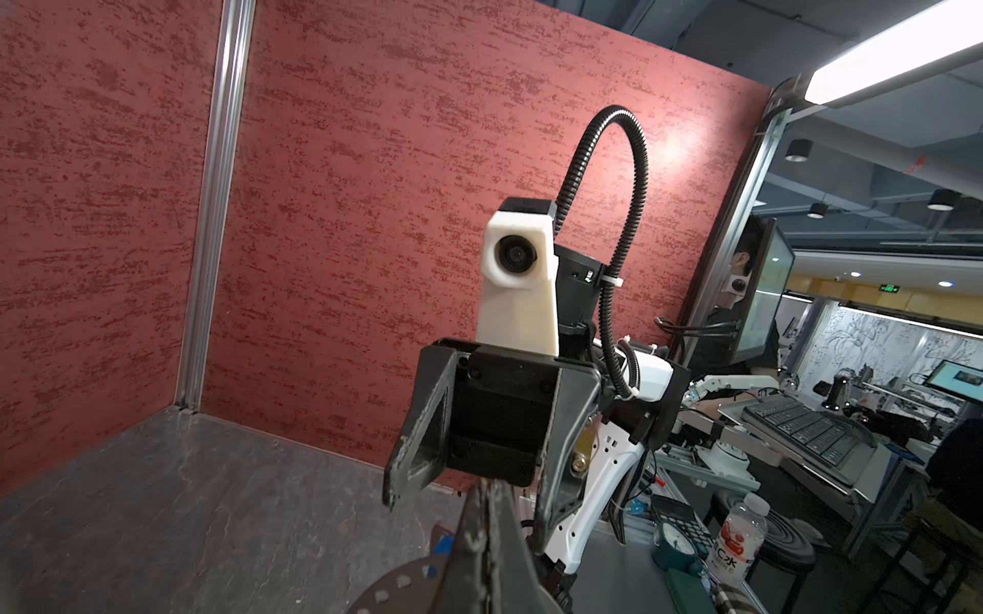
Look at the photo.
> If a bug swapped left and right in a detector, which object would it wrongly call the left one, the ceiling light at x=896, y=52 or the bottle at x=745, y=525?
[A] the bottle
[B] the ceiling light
[B]
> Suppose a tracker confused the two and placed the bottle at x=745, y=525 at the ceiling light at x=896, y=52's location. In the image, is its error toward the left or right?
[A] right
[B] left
[A]
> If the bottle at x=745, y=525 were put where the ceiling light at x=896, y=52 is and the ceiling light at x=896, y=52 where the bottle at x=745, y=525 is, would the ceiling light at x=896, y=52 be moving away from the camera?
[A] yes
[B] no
[A]
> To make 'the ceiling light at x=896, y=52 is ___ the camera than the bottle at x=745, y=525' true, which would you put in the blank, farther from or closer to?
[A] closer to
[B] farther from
[A]
